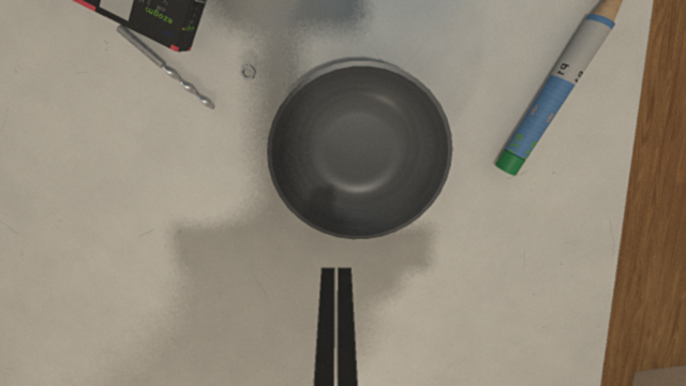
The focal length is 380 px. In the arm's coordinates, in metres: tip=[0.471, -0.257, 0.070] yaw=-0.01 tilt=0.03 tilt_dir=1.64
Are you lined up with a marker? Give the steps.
Marker: pixel (558, 86)
Going straight down, the gripper lands at: (337, 176)
Gap right in the picture ≈ 0.150 m
Gap up in the picture ≈ 0.072 m
Picture right, in the arm's axes = (cos(yaw), sin(yaw)) = (cos(-0.01), sin(-0.01)) = (1.000, -0.010)
Picture up, in the arm's axes = (-sin(yaw), cos(yaw)) = (0.010, 1.000)
Move = gap right × picture right + gap up × picture up = 0.150 × (1.000, -0.010) + 0.072 × (0.010, 1.000) = (0.151, 0.070) m
New position = tip + move = (0.471, -0.257) + (0.151, 0.070) = (0.622, -0.187) m
Length of the move = √(0.151² + 0.070²) = 0.166 m
Lined up (within 0.02 m)? 0.166 ≥ 0.02, so no
